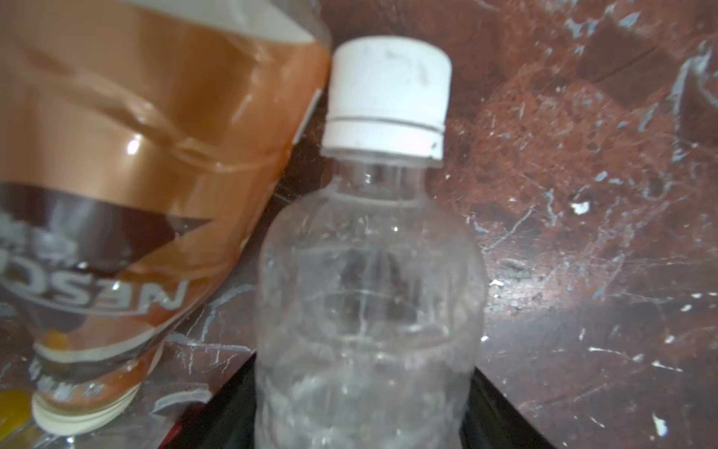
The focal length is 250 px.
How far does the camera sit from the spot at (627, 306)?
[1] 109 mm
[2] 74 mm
[1]
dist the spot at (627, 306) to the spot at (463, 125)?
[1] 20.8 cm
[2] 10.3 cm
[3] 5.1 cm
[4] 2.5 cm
[2]
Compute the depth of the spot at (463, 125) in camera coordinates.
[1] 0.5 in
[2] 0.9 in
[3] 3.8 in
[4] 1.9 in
[3]
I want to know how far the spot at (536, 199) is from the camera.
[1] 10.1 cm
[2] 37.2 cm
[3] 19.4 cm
[1]
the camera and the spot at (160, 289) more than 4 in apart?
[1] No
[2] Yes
[1]
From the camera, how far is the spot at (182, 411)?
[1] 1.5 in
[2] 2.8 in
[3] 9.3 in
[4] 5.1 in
[4]
